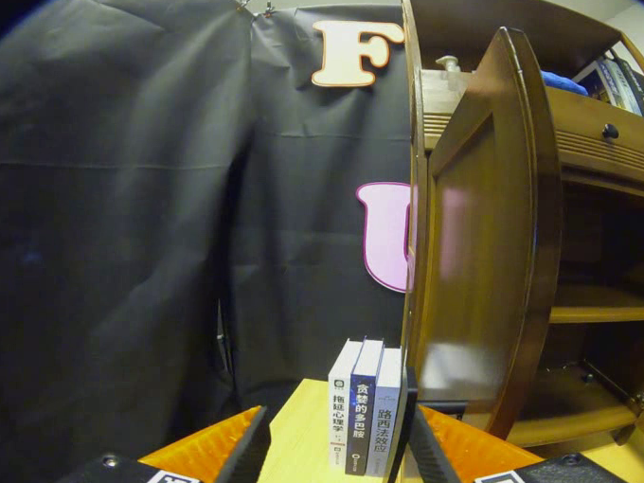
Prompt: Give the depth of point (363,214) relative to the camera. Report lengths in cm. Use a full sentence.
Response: The estimated depth of point (363,214) from the camera is 74.1cm.

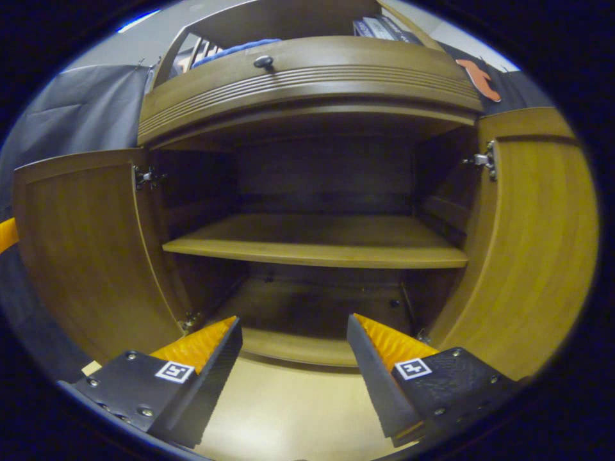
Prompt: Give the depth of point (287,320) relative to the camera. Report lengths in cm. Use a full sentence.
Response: The estimated depth of point (287,320) from the camera is 50.6cm.

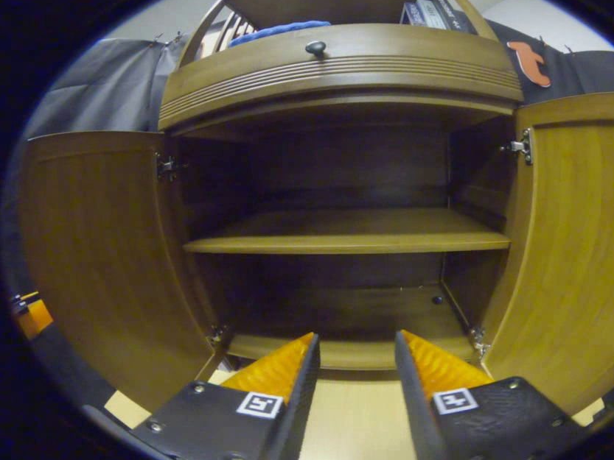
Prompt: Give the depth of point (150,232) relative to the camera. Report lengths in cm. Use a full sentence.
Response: The estimated depth of point (150,232) from the camera is 31.6cm.

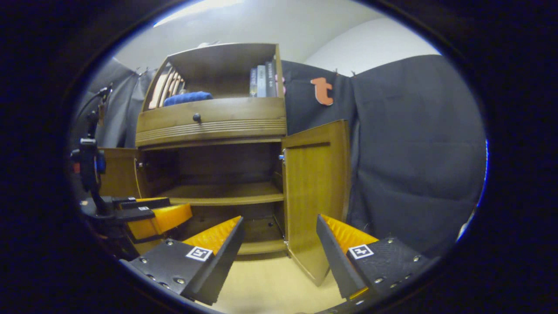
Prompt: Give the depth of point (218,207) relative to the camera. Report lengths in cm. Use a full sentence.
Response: The estimated depth of point (218,207) from the camera is 75.1cm.

